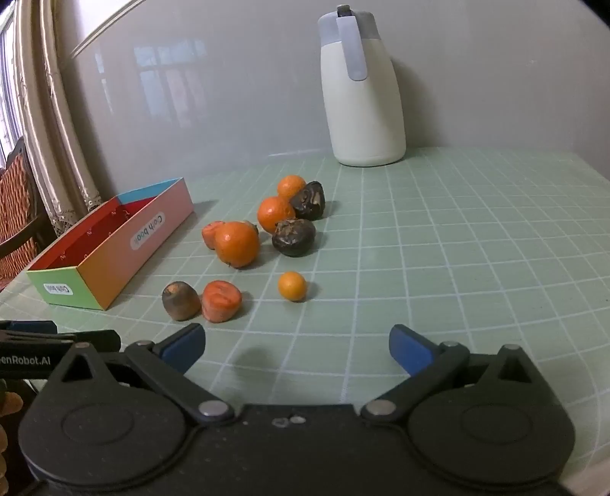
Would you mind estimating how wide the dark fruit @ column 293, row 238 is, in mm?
Around 37 mm
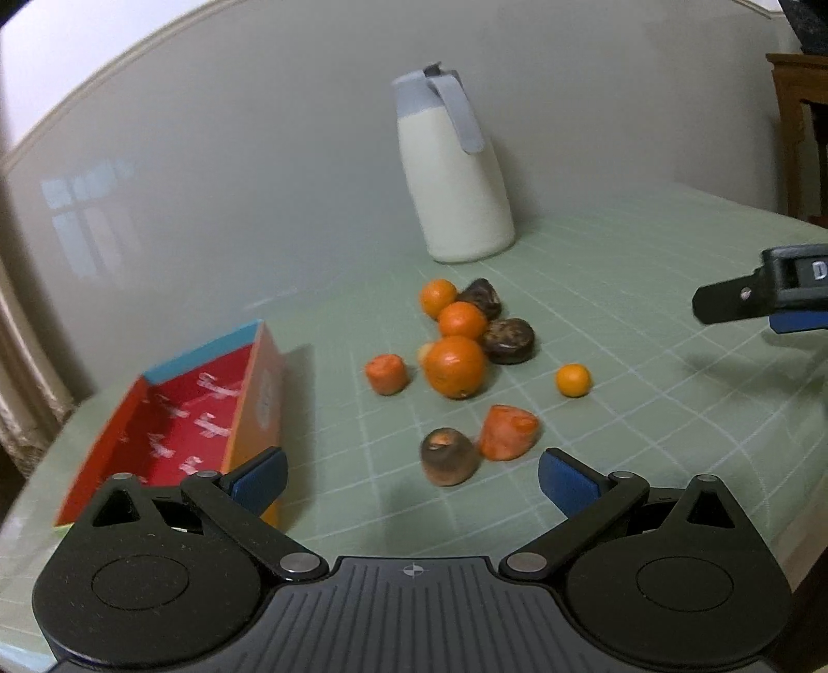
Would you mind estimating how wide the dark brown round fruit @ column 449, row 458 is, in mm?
Around 30 mm
